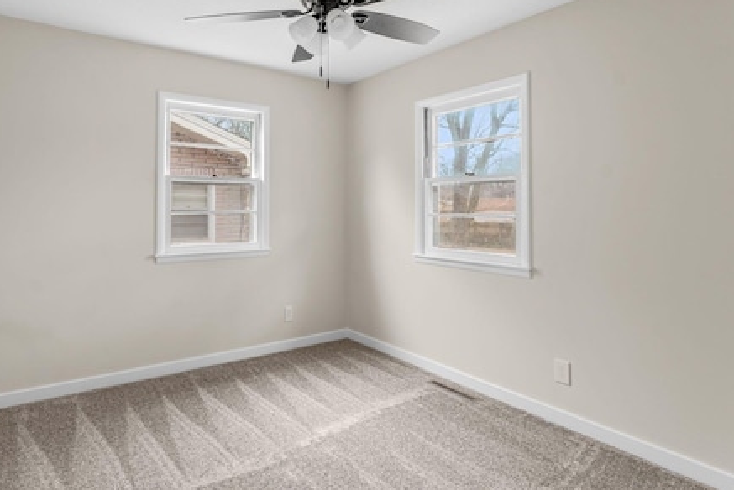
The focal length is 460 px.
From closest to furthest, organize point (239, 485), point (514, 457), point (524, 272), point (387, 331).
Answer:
1. point (239, 485)
2. point (514, 457)
3. point (524, 272)
4. point (387, 331)

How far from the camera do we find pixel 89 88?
9.82 ft

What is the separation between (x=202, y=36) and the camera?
3090 mm

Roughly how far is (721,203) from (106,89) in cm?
373

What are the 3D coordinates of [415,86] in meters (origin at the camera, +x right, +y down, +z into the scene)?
(0.39, -1.34, 3.83)

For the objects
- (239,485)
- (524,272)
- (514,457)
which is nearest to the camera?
(239,485)

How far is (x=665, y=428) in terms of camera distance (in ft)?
8.80

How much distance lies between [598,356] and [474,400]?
867mm

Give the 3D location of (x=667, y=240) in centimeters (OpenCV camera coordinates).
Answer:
(152, -4, 259)

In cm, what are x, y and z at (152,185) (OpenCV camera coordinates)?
(-167, -46, 335)

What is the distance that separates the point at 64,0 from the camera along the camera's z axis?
2450 mm

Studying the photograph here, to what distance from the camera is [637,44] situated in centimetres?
259

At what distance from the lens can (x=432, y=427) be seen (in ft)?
9.73

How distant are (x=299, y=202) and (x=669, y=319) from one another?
2.82m

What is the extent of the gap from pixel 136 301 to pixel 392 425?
6.64 ft

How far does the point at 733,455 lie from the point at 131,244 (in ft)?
12.0

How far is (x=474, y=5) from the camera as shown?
280 centimetres

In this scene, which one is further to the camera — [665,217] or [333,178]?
[333,178]

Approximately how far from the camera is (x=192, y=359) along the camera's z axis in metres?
3.64

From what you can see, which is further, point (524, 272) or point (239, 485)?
point (524, 272)

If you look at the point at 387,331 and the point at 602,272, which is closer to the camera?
the point at 602,272

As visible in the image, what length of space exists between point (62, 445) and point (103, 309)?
993 millimetres

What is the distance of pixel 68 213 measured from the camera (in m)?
2.99
